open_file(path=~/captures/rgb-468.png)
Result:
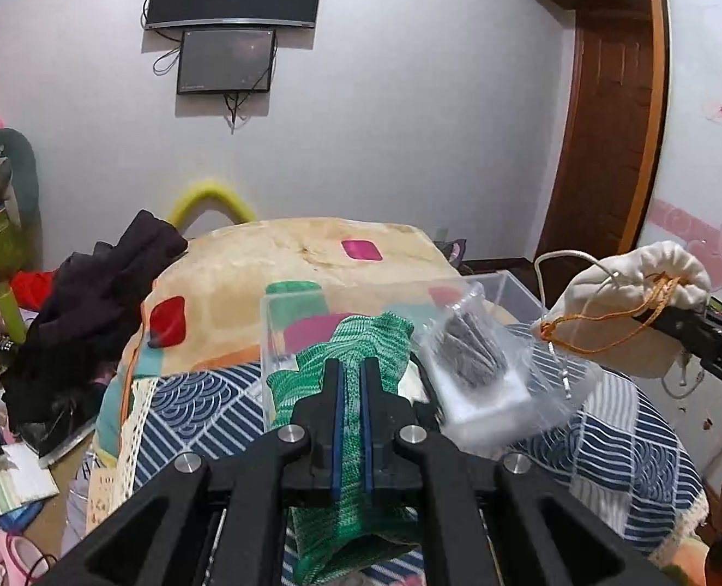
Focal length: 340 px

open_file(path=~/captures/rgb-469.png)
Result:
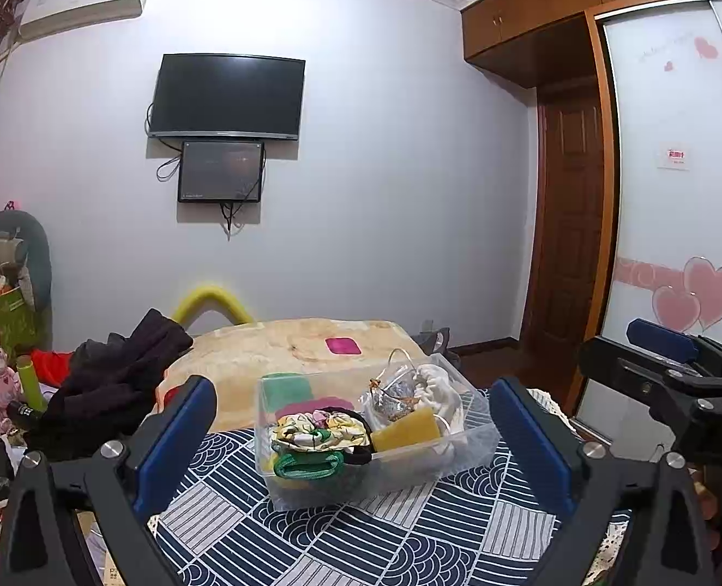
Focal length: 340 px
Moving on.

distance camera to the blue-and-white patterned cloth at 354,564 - 9 in
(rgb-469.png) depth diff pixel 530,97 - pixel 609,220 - 37 in
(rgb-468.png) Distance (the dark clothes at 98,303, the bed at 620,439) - 35 in
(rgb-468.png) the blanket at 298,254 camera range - 28 in
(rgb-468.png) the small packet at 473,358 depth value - 10 in
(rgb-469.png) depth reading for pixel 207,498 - 11 in
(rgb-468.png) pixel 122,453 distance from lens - 8 in
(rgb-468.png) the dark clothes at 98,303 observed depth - 21 in
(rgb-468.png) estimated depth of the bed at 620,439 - 10 in
